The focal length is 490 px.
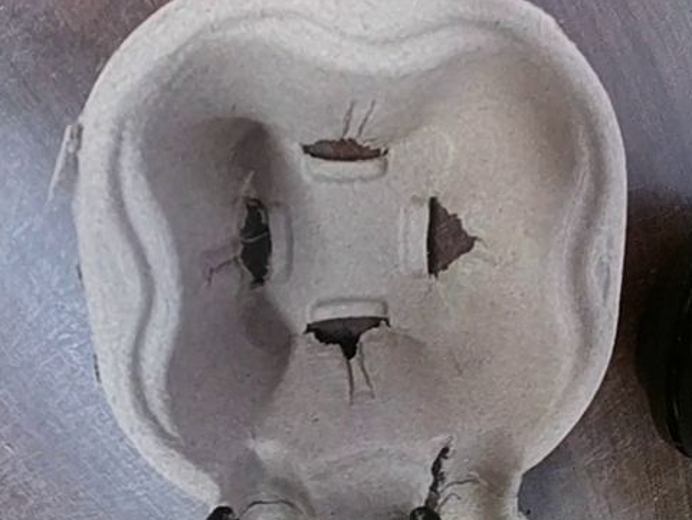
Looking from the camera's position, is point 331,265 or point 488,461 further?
point 331,265

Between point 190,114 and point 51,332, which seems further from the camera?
point 51,332

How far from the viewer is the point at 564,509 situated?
0.157 m

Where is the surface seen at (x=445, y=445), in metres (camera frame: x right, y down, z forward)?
(0.021, 0.039, 0.096)

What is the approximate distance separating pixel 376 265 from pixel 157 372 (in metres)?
0.063

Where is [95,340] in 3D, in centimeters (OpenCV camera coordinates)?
(-4.5, 1.5, 8.0)

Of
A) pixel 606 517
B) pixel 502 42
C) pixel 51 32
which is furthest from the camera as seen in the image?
pixel 606 517

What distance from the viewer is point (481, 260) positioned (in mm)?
113

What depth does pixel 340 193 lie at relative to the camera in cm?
12.1

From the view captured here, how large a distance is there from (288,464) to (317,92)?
0.073 metres

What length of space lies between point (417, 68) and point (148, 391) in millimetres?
77

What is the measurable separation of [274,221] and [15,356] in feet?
0.286

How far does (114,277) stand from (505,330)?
0.272 feet

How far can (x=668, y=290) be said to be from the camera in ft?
0.417

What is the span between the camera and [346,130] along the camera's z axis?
11.0cm

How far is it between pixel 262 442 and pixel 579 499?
0.442 ft

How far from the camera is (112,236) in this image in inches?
2.97

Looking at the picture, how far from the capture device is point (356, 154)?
0.391 ft

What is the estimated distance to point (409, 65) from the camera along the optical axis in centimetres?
8.2

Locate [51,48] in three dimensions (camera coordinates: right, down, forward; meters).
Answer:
(-0.077, -0.057, 0.105)

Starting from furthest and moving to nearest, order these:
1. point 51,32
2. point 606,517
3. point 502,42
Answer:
point 606,517 → point 51,32 → point 502,42

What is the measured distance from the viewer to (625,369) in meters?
0.149

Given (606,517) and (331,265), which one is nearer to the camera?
(331,265)
